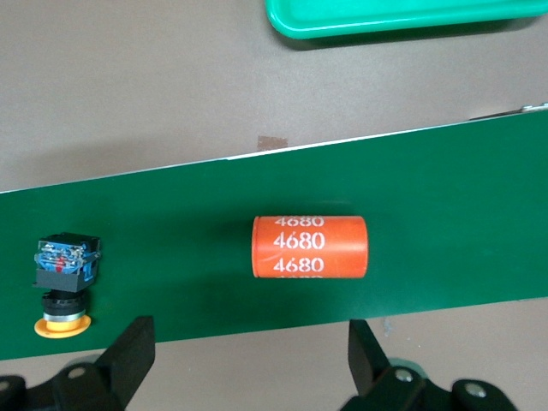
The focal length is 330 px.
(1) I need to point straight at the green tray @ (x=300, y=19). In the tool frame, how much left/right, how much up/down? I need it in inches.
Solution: 1.3 in right; 8.4 in up
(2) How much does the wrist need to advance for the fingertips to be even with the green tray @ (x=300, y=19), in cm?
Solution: 16.2 cm
